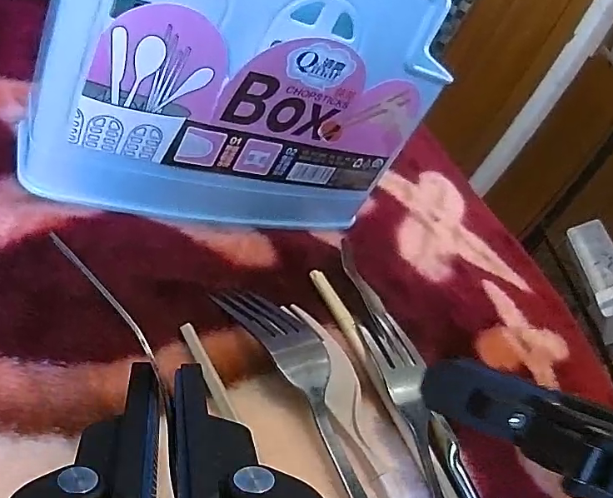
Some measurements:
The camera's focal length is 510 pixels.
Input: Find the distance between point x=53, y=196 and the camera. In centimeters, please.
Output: 19.7
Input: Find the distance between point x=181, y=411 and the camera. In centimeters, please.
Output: 9.7
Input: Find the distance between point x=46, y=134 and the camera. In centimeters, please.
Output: 18.1
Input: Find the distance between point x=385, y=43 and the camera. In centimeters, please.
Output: 20.6
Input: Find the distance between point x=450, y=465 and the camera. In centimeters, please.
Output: 19.4
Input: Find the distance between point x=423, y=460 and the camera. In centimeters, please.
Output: 18.9
